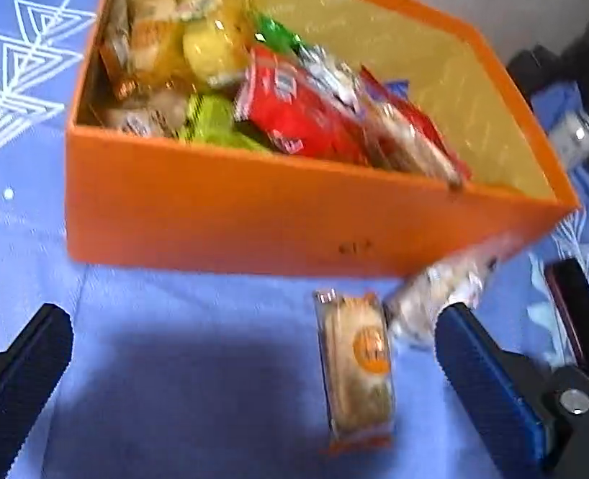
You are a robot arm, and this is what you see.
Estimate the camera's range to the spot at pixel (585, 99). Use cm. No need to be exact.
Somewhere near 51 centimeters.

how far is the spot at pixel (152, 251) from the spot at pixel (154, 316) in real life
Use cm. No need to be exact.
I'd say 4 centimeters.

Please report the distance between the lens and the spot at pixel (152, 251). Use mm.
It's 231 millimeters away.

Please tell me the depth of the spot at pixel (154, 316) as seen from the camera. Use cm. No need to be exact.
24 centimeters from the camera.

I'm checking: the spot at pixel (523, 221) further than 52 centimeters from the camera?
no

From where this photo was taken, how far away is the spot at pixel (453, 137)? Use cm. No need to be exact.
It's roughly 41 centimeters from the lens.

